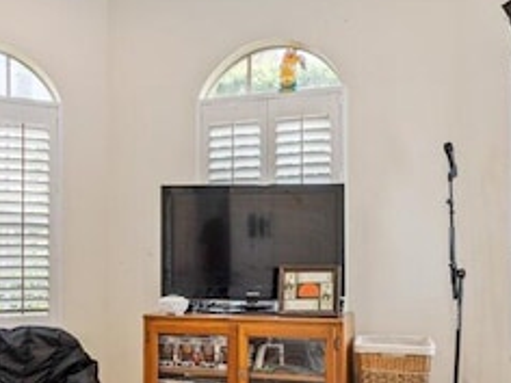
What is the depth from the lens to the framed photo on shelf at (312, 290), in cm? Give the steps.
Edges: (277, 290), (339, 290)
Actual size across the line of sight ≈ 34.0 cm
Apparent size = 339 - 277 = 62 px
Focal length ≈ 600 px
Distance = focal length * actual size / apparent size = 600 * 34.0 / 62 = 329.0 cm
